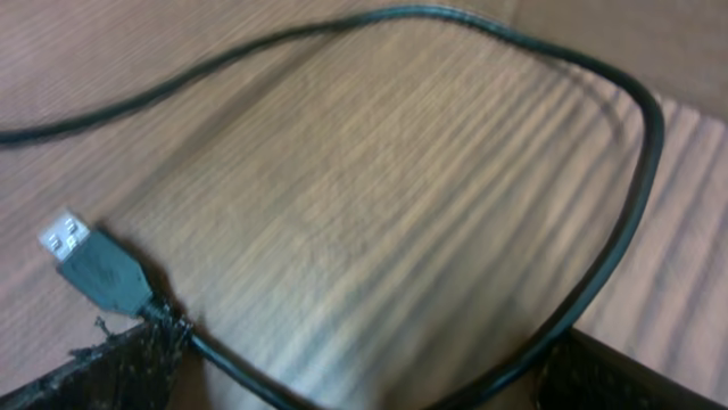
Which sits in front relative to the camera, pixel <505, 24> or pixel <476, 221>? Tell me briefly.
Comparing how far pixel <505, 24> and pixel <476, 221> are from the camera, the nearer is pixel <476, 221>.
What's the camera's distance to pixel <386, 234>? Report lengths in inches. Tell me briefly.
The range from the camera to pixel <386, 234> is 4.5 inches.
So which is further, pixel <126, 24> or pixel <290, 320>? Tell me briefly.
Of the pair pixel <126, 24> and pixel <290, 320>, the one farther out is pixel <126, 24>.
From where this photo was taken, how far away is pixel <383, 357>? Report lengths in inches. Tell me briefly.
Relative to the camera, pixel <383, 357> sits at a depth of 3.9 inches.
